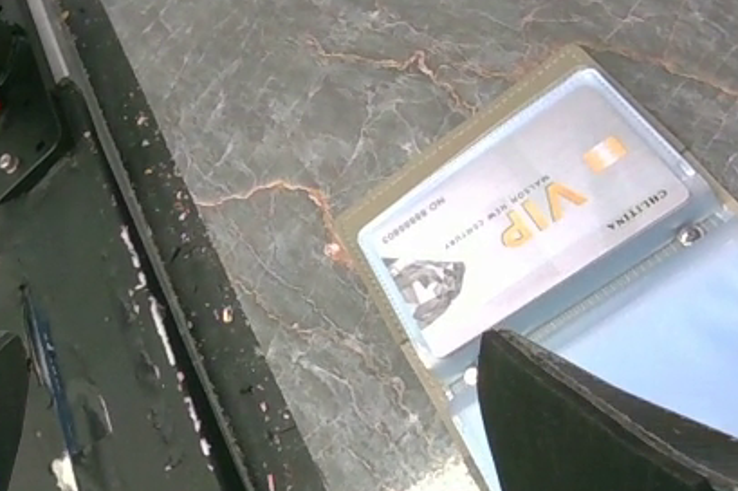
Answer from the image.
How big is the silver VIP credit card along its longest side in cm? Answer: 8.9
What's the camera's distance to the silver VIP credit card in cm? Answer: 23.8
